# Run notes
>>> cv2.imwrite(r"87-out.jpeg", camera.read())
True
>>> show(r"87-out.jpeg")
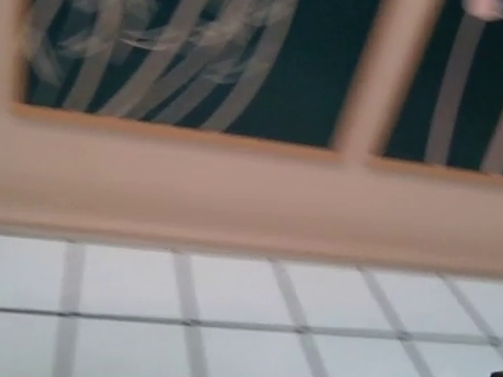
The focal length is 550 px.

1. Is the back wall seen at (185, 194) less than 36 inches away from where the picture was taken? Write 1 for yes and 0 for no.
1
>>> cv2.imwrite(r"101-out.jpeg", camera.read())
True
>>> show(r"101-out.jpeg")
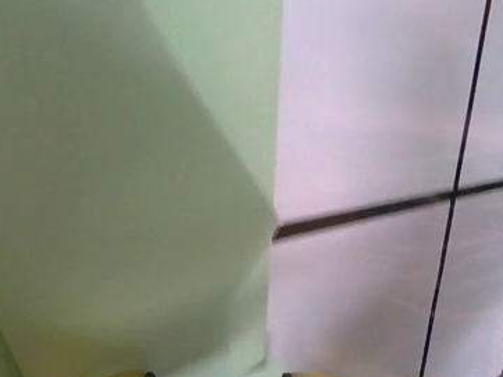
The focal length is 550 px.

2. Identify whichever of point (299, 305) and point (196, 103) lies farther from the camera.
Between point (299, 305) and point (196, 103), the more distant from the lens is point (299, 305).
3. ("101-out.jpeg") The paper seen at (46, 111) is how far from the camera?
The paper seen at (46, 111) sits 2.8 inches from the camera.
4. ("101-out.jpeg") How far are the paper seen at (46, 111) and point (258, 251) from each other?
Measured point to point, the paper seen at (46, 111) and point (258, 251) are 2.1 inches apart.
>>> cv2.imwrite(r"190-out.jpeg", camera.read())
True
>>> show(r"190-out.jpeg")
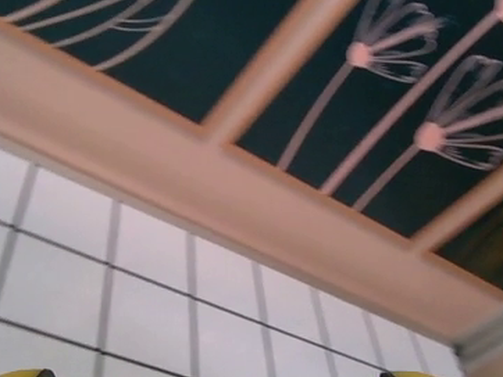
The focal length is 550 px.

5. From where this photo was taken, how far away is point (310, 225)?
Seen from the camera, point (310, 225) lies at a depth of 28.9 inches.
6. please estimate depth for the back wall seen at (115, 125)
The distance from the camera to the back wall seen at (115, 125) is 23.6 inches.
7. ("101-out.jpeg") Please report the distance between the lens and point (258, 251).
Point (258, 251) sits 4.4 inches from the camera.
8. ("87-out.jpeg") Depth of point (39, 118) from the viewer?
The range from the camera to point (39, 118) is 19.0 inches.
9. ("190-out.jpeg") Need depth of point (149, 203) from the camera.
The z-distance from the camera to point (149, 203) is 25.6 inches.
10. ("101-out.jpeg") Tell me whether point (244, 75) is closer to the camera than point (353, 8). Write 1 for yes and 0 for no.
1
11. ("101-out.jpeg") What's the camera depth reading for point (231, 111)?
The range from the camera to point (231, 111) is 3.8 inches.
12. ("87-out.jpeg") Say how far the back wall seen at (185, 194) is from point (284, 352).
The actual distance between the back wall seen at (185, 194) and point (284, 352) is close to 7.4 inches.
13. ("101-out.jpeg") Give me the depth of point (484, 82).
The distance from the camera to point (484, 82) comes out to 7.1 inches.
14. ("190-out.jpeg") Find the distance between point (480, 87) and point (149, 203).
Between point (480, 87) and point (149, 203), the distance is 15.6 inches.
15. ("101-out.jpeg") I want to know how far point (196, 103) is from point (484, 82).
Taking depth into account, point (196, 103) and point (484, 82) are 4.9 inches apart.
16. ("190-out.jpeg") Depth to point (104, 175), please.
Seen from the camera, point (104, 175) lies at a depth of 24.6 inches.
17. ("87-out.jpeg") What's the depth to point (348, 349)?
Looking through the camera, point (348, 349) is about 18.7 inches away.
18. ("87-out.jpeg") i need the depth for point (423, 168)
The photo places point (423, 168) at a depth of 23.4 inches.
